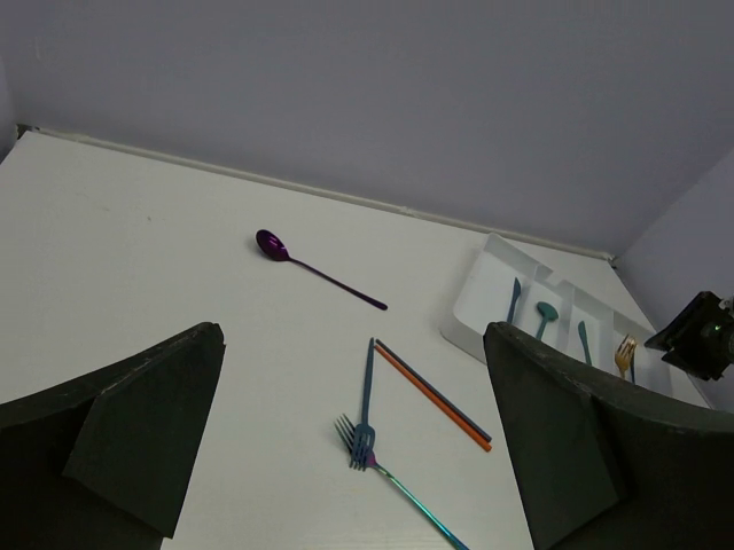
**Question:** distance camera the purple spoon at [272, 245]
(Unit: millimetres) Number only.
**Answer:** 606

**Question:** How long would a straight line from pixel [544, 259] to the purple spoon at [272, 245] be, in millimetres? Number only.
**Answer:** 561

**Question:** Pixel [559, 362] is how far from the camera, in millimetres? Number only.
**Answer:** 101

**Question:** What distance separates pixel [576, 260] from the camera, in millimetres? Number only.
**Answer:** 941

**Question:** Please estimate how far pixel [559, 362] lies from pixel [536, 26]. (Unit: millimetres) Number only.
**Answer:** 680

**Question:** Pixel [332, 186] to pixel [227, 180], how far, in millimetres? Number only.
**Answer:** 178

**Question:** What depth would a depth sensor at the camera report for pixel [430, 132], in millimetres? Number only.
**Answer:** 733

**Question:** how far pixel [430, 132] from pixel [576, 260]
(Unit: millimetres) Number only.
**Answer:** 442

